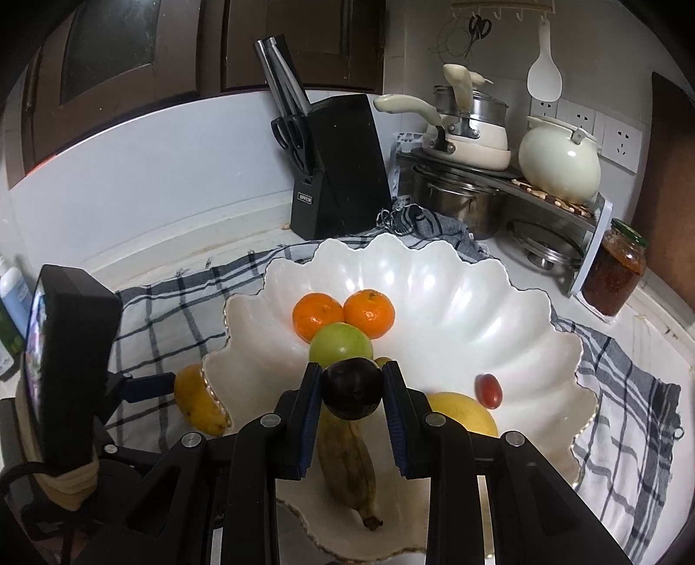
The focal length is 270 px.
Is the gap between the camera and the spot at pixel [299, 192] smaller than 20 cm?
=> Nope
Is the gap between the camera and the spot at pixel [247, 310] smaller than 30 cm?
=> Yep
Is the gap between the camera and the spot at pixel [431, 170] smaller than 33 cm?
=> Nope
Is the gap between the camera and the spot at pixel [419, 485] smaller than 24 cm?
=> Yep
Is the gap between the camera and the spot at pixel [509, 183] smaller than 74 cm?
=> Yep
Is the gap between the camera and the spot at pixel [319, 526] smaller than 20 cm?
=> Yep
